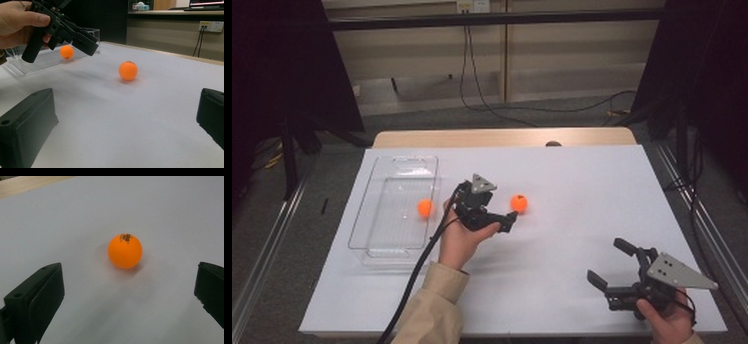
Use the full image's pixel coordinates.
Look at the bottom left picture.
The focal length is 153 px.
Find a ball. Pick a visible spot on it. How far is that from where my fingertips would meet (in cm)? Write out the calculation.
Where the fingertips would meet: pixel (127, 270), depth: about 11.4 cm
Ball: pixel (125, 251), depth: about 15.8 cm
Ahead = object depth - fingertip depth = 15.8 - 11.4 = 4.4 cm
Right of the fingertips: about 0.2 cm
Down from the fingertips: about -1.7 cm
Straight-line distance = sqrt(ahead^2 + right^2 + down^2) = sqrt(4.4^2 + 0.2^2 + (-1.7)^2) = 4.7 cm
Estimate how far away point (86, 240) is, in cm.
20.8
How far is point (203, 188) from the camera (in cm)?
31.4
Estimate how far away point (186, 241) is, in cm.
22.2
